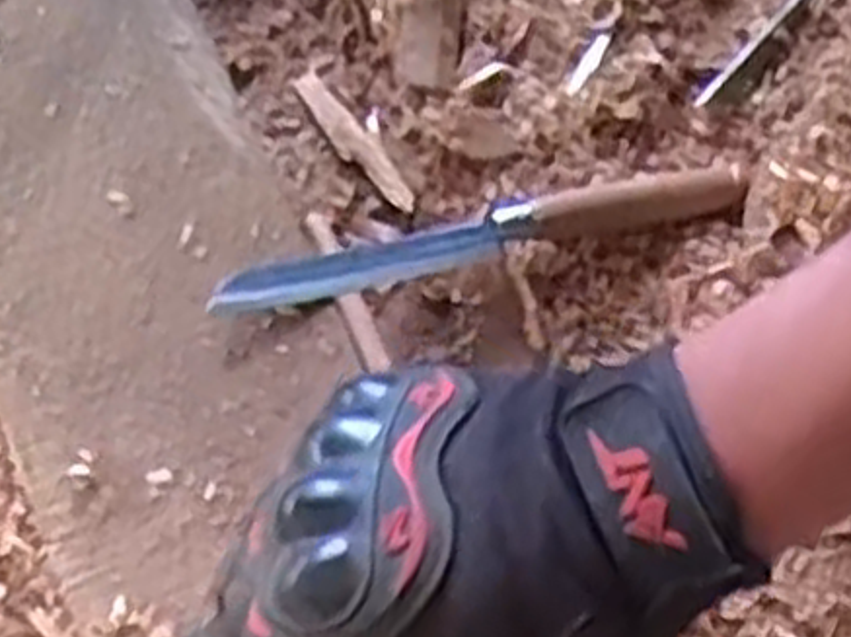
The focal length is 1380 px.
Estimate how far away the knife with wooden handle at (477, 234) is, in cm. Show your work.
Edge pixels: (209, 300), (746, 181)
Physical size ≈ 20.8 cm
Size in the image = √((746 − 209)² + (300 − 181)²) = 550 px
Distance = focal length × physical size / size in the image = 1380 × 20.8 / 550 = 52.2 cm
